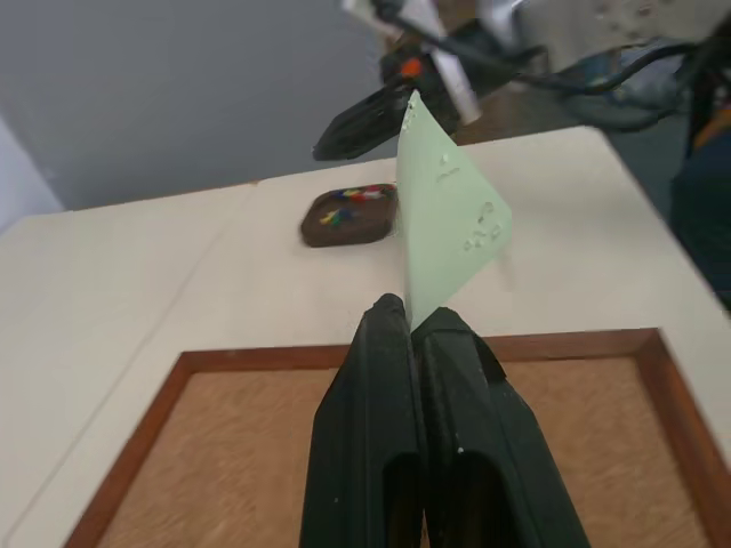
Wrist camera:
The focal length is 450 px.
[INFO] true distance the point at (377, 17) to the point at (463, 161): 0.174 metres
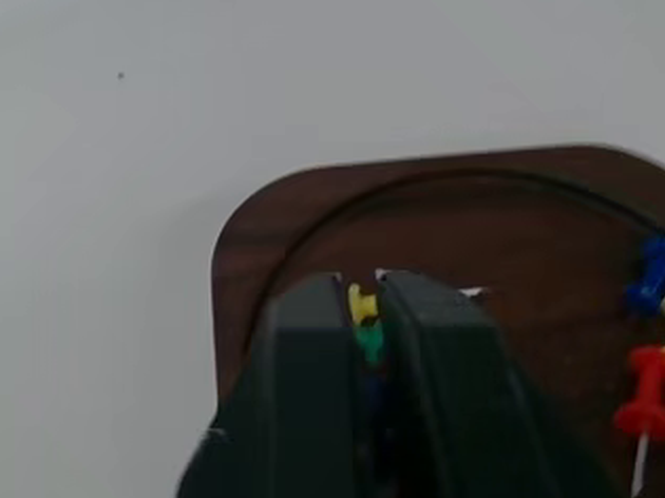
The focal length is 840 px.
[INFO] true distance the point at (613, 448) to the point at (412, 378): 0.105 metres
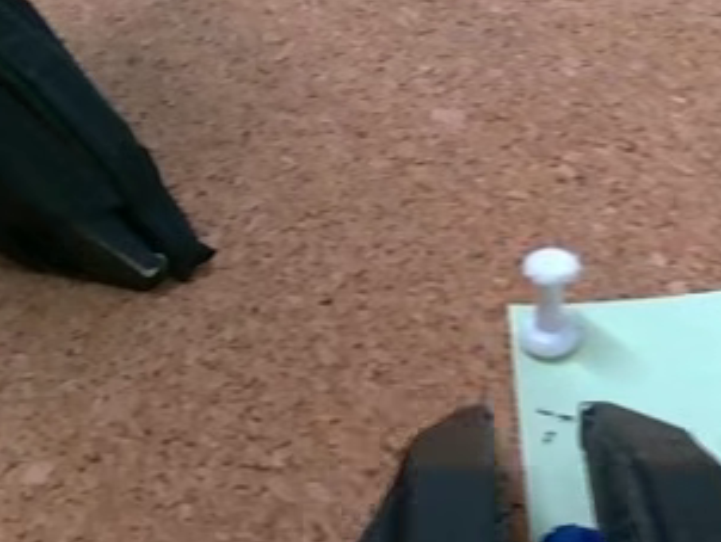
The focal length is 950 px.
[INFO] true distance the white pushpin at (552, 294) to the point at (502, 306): 0.014 metres
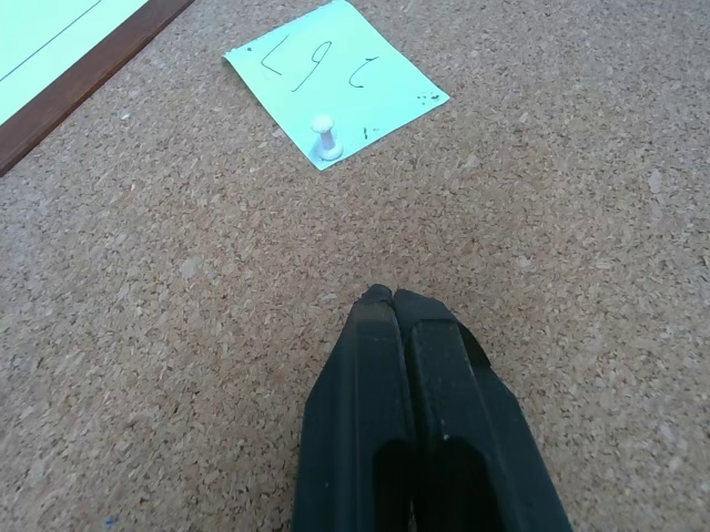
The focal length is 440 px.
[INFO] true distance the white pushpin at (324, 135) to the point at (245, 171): 0.027 metres
